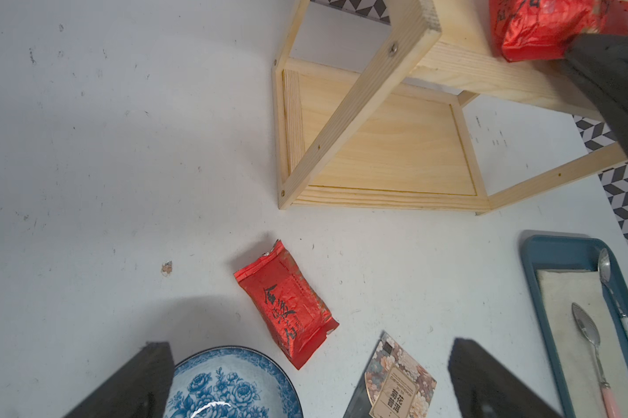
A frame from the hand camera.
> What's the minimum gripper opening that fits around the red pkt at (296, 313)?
50 mm
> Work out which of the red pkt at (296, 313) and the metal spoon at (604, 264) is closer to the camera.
The red pkt
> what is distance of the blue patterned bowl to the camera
246 mm
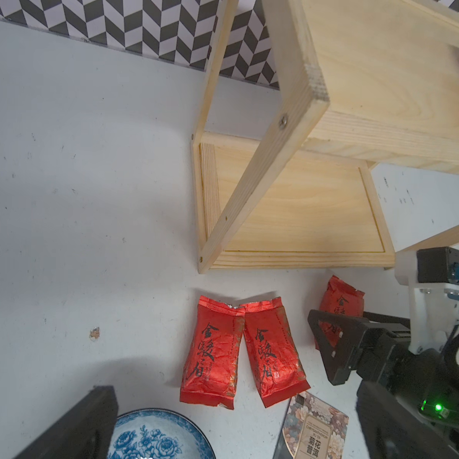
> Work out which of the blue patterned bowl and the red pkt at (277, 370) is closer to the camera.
The blue patterned bowl
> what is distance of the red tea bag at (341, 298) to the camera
326 mm
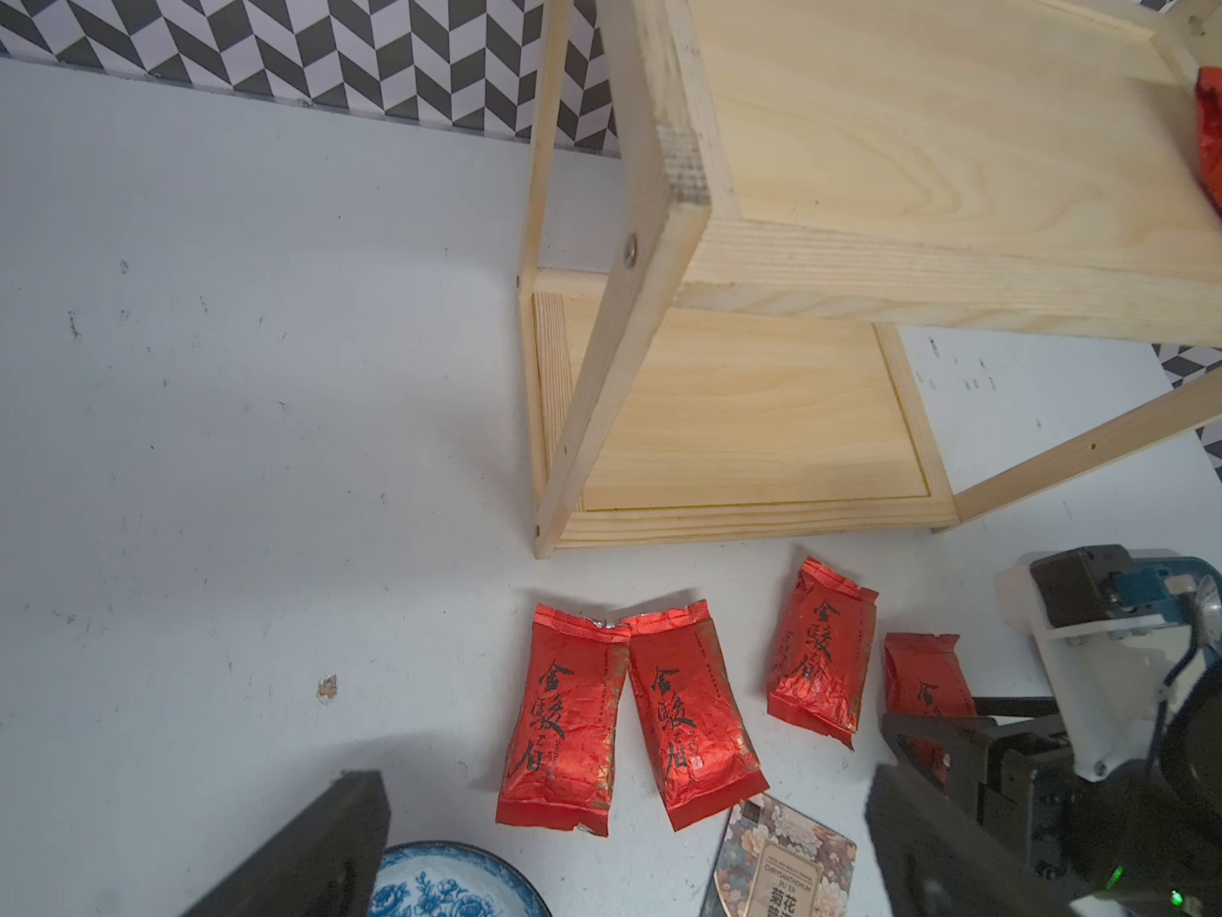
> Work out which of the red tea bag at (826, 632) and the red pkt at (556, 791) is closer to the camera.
The red pkt
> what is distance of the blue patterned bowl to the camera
228 mm
